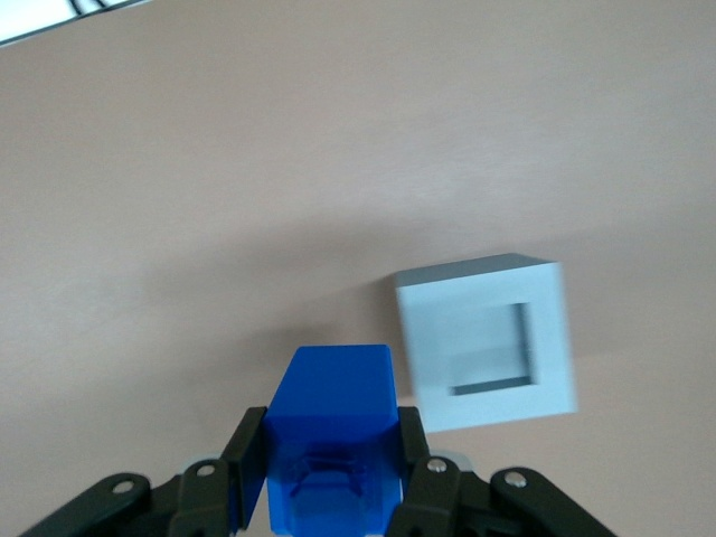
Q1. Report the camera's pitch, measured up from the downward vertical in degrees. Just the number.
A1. 6

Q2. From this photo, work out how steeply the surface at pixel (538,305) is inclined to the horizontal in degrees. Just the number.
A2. 4

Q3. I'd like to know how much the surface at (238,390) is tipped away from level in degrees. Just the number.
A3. 0

